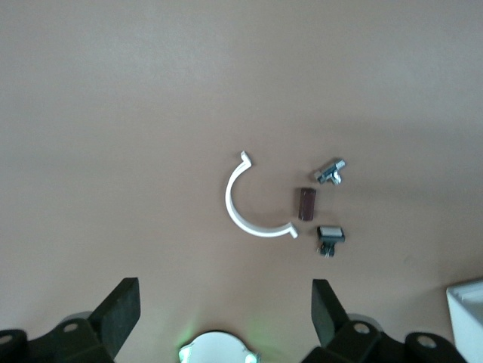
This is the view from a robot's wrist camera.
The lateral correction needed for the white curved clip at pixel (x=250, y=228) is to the right.
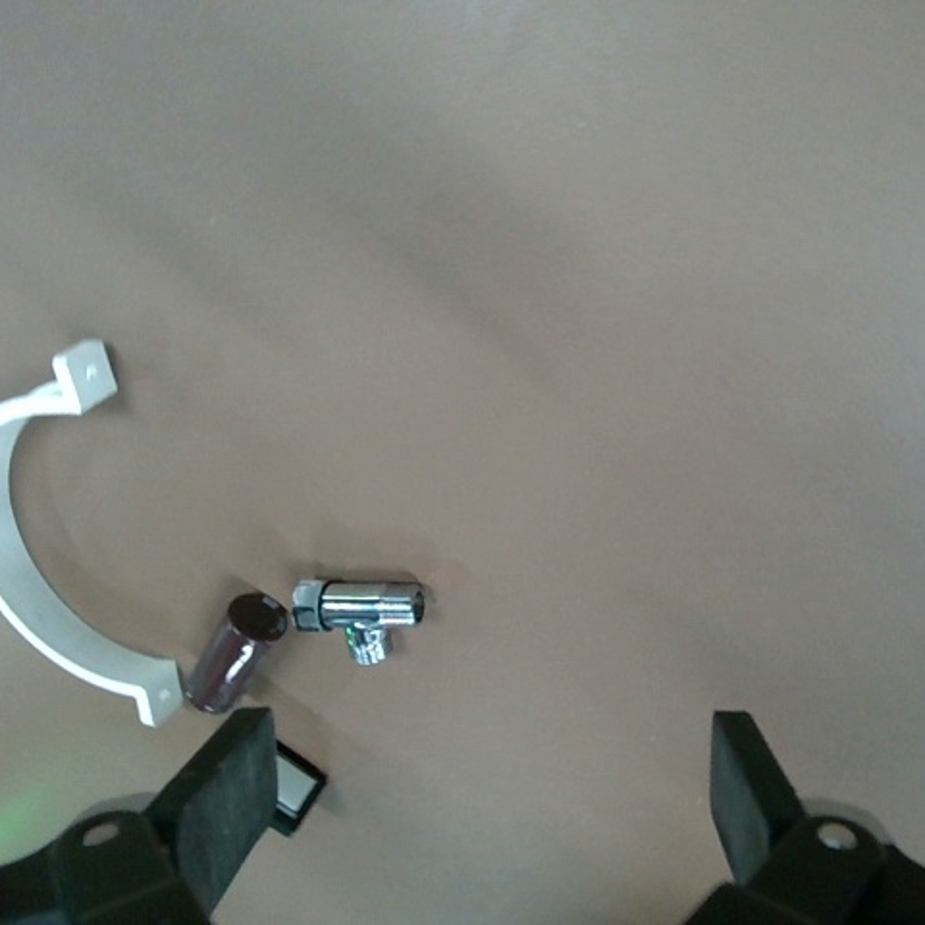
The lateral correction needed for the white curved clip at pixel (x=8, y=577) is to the left.
